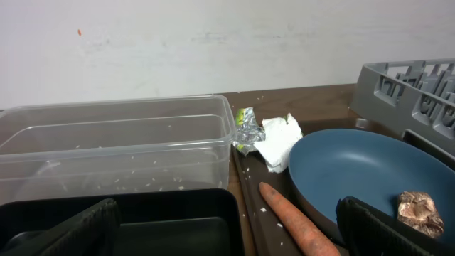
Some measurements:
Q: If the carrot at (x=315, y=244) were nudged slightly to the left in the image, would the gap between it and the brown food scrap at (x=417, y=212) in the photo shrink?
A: no
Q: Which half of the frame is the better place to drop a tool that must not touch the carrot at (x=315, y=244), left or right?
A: left
